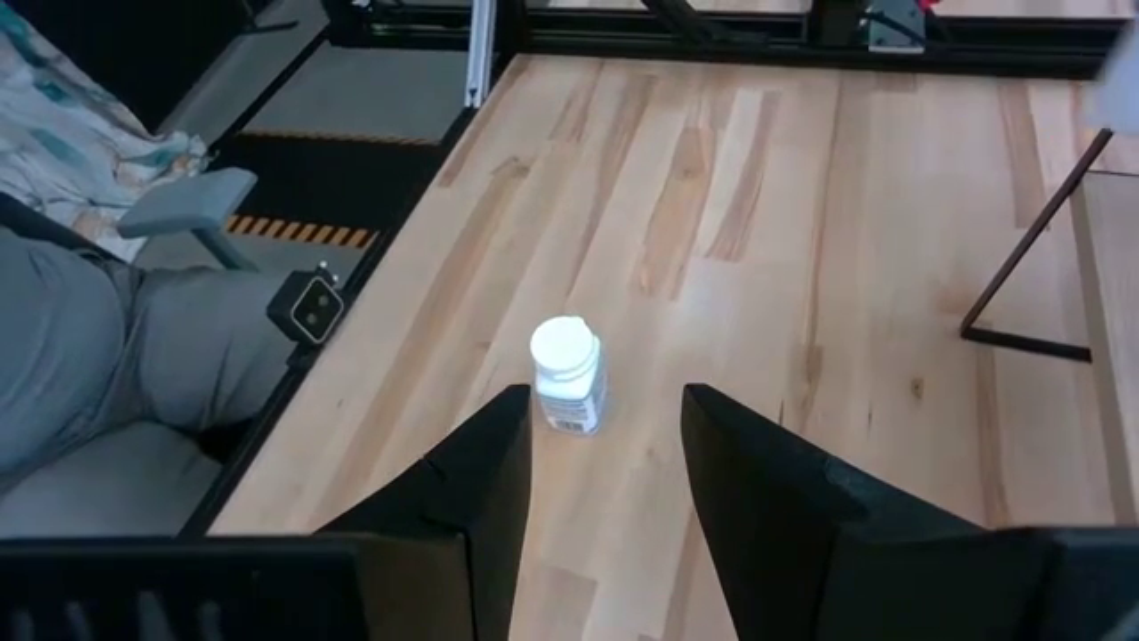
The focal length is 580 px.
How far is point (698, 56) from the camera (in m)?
0.649
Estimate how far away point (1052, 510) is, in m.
0.335
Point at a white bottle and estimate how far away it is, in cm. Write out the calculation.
Position in the image: (563, 340)
Edges: (536, 380), (603, 371)
Size in pixels = √((603 − 536)² + (380 − 371)²) = 68 px
True size ≈ 4.3 cm
Depth = focal length × true size ÷ size in pixels = 580 × 4.3 ÷ 68 = 36.7 cm
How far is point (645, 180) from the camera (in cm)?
55.2
